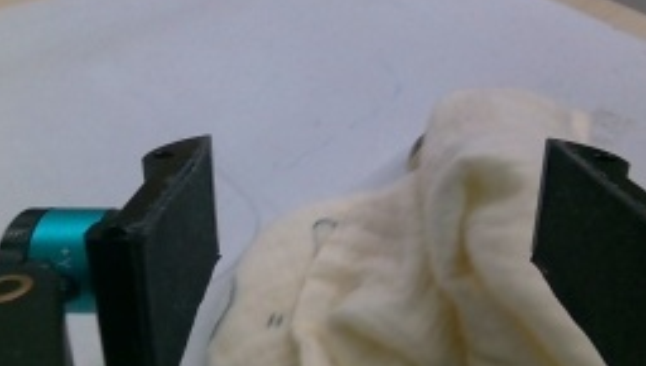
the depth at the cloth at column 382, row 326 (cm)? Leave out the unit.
17.0
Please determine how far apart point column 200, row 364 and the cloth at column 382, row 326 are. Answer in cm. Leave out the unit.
6.1
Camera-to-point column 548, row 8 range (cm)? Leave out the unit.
41.9
